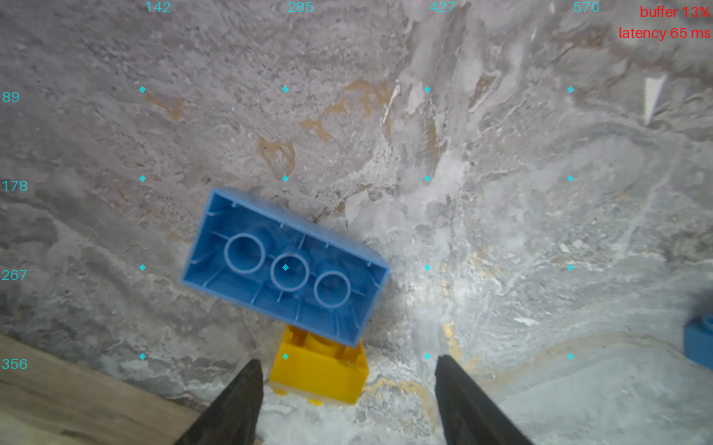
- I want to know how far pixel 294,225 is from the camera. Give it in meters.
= 0.083
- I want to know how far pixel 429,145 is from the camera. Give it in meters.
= 0.106
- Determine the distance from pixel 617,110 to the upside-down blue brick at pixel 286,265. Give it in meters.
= 0.158
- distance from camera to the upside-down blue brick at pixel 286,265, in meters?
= 0.091
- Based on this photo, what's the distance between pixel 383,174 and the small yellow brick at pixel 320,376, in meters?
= 0.076
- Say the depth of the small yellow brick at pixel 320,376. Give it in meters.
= 0.088
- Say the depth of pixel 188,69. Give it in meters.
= 0.092
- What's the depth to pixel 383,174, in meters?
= 0.106
